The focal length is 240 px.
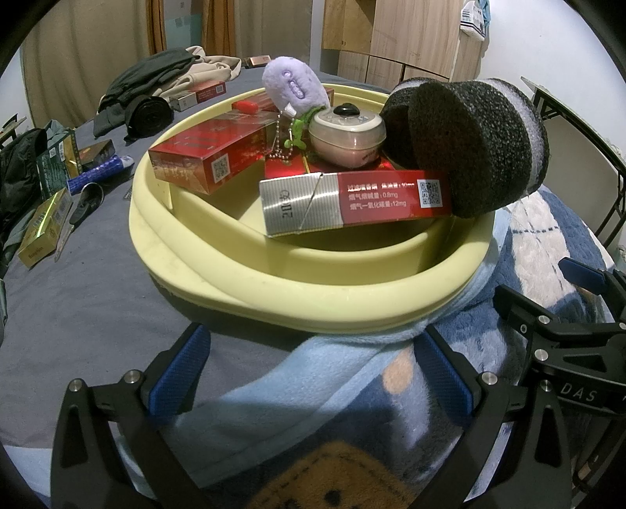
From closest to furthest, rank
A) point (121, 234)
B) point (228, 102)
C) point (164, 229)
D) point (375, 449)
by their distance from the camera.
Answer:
point (375, 449) → point (164, 229) → point (121, 234) → point (228, 102)

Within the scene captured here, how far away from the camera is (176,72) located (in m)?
0.289

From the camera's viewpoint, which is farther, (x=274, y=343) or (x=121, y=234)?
(x=121, y=234)

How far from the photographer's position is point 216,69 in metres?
0.305

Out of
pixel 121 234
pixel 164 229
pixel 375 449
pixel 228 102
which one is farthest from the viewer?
pixel 228 102

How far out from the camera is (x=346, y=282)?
9.3cm

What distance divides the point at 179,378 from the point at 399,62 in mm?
1968

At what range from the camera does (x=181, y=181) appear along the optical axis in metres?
0.111

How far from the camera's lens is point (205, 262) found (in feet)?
0.271

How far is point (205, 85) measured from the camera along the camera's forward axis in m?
0.289

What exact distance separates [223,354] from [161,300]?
49mm

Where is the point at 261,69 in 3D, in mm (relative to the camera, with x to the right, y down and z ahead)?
(-104, -398, 391)

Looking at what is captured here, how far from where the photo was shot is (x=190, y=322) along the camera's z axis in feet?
0.352

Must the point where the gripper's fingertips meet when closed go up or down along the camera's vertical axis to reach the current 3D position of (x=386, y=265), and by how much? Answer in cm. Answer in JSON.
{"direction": "up", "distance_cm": 3.1}

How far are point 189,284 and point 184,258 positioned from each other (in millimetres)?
12

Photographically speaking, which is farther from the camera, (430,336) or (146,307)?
(146,307)

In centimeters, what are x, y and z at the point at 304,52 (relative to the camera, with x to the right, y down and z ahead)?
(-3.9, -167.5, 144.5)

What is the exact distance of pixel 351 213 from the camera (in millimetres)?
86

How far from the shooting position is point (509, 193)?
0.068m

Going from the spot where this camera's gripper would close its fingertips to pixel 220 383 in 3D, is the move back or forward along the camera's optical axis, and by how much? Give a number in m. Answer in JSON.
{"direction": "back", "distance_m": 0.040}

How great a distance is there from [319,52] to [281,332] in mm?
2323

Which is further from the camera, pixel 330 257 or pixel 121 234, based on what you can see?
pixel 121 234

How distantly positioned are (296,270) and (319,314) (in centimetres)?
2.7

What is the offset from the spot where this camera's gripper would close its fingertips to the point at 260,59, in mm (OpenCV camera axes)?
(-108, -466, 258)

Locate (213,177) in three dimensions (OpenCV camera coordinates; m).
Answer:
(-0.046, -0.037, 0.104)

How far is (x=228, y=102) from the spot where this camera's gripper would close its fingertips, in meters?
0.215

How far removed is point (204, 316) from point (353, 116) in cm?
12.4
